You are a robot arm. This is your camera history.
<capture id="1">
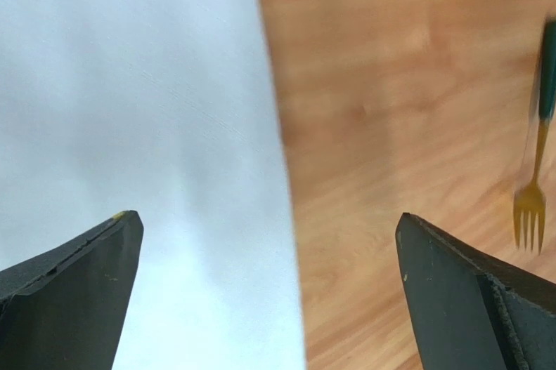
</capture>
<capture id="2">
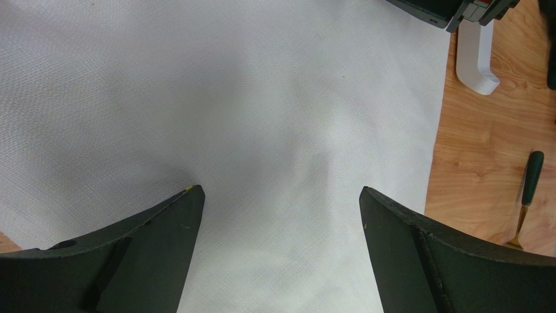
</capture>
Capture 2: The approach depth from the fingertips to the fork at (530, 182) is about 152 mm.
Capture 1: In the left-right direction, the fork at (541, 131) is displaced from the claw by 227 mm right.
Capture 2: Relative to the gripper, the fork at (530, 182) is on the right.
